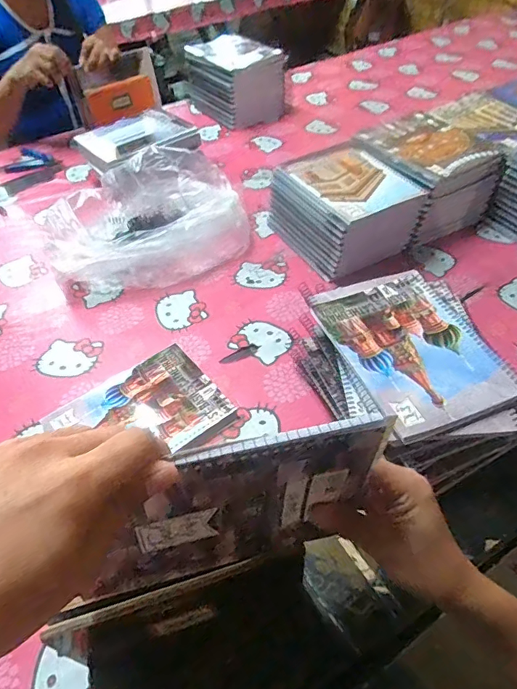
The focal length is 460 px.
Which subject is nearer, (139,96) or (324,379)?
(324,379)

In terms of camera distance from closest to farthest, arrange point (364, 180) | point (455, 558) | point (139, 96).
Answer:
point (455, 558) → point (364, 180) → point (139, 96)

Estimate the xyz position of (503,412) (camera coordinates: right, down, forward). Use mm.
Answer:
(247, 68, 466)

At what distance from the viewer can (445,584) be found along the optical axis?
0.32m

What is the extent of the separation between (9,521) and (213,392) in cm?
41.5

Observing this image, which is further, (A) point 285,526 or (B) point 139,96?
(B) point 139,96

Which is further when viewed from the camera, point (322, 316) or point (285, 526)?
point (322, 316)

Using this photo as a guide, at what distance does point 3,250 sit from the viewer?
85.1cm

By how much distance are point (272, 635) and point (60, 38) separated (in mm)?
1359

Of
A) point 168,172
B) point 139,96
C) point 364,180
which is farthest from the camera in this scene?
point 139,96

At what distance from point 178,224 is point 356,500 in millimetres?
534

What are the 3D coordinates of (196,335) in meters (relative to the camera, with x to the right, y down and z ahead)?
(-0.091, -0.013, 0.678)

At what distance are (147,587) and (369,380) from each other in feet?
0.91

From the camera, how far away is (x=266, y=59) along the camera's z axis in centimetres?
106.3

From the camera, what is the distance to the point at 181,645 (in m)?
0.41

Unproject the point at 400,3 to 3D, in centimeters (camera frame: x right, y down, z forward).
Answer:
(64.6, -155.5, 211.0)

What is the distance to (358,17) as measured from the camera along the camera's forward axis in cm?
228.8

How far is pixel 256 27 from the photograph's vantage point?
2.29 meters

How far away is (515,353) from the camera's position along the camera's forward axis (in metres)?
0.62

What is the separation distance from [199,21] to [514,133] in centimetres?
191.8

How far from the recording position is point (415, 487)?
32.5cm

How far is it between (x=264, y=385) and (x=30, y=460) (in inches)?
16.83

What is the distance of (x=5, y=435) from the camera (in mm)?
580
